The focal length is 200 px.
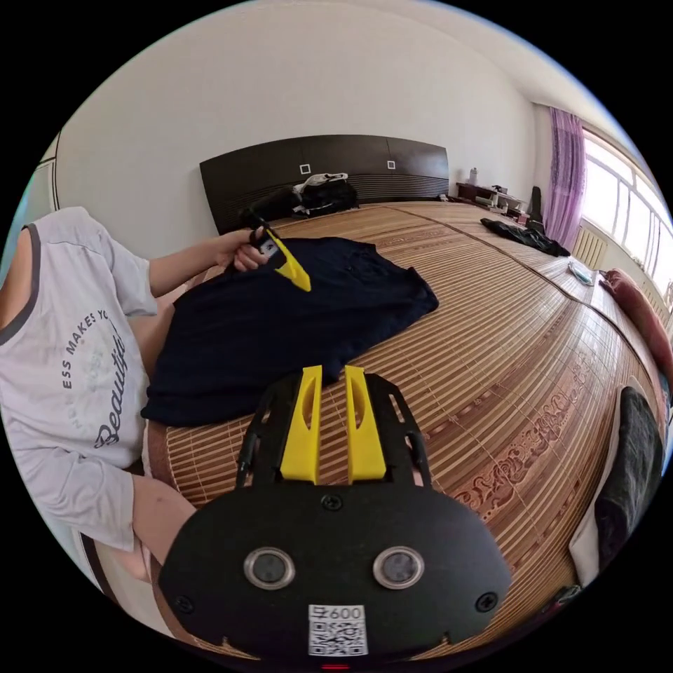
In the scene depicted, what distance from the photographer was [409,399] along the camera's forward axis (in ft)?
0.888

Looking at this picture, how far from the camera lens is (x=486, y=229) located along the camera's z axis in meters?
0.814

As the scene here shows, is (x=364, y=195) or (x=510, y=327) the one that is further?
(x=364, y=195)

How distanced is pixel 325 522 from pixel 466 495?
218mm

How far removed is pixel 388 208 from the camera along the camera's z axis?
112.3 cm

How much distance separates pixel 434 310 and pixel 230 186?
5.802ft

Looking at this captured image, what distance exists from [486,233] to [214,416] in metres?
1.299

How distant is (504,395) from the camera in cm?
23.2

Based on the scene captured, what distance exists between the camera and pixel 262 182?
1213 mm

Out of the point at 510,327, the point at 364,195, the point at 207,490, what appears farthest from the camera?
the point at 364,195

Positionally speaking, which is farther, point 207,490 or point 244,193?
point 244,193

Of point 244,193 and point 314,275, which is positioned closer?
point 314,275

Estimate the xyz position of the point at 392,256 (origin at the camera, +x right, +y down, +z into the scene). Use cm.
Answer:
(18.3, -28.8, 59.2)

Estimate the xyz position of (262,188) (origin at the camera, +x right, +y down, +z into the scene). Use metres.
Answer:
(-0.604, -1.269, 1.241)

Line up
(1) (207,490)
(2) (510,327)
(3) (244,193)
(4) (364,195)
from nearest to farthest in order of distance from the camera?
(1) (207,490) < (2) (510,327) < (3) (244,193) < (4) (364,195)

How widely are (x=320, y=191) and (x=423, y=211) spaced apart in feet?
2.231

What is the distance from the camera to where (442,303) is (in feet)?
1.332

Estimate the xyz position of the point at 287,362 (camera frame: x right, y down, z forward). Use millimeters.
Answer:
(-88, 30, 341)

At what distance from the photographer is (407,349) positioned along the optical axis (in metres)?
0.332

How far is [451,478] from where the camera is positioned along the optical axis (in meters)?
0.170

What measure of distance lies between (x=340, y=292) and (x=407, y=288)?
0.165m

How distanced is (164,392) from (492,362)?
645 mm

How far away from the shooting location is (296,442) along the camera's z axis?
0.228 ft
